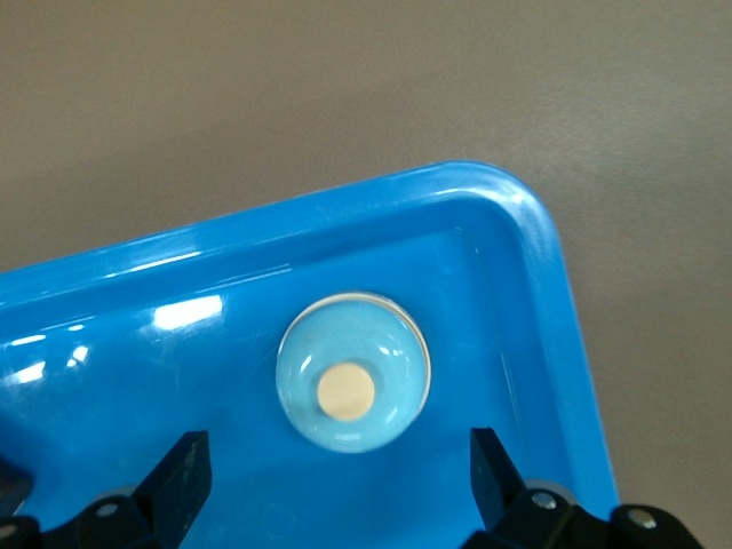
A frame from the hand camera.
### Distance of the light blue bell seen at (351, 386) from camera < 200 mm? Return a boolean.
true

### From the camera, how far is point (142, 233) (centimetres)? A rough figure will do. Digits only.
20

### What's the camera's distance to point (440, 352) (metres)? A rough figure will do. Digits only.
0.19

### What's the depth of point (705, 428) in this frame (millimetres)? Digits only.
190

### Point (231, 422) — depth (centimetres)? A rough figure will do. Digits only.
20

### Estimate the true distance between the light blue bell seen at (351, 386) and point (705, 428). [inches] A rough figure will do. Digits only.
6

